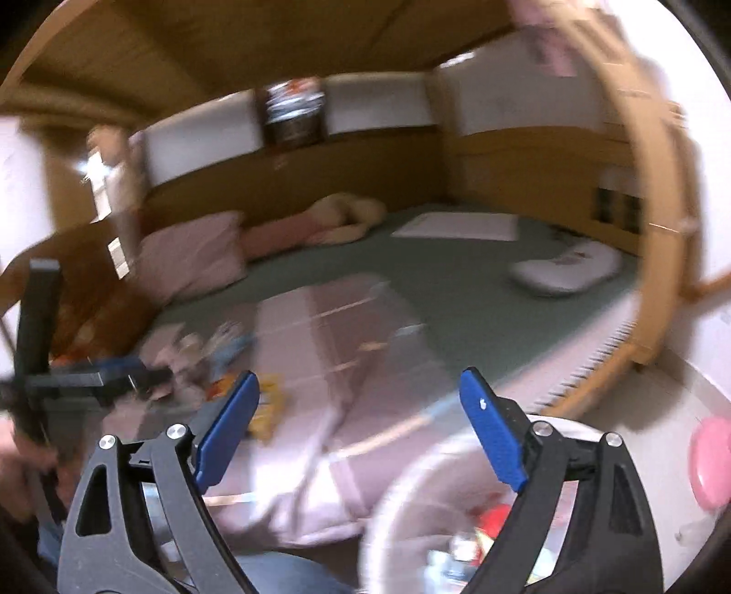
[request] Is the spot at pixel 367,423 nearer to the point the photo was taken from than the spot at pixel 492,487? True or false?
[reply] False.
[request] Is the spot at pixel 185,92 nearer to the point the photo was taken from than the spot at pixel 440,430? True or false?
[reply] False.
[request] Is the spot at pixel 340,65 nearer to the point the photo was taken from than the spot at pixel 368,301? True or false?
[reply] False.
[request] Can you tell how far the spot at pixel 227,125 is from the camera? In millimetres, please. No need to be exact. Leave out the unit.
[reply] 1272
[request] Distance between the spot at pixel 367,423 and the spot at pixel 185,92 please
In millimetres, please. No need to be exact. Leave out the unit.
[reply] 1596
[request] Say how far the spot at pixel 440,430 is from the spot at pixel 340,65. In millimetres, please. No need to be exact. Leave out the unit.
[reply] 1647
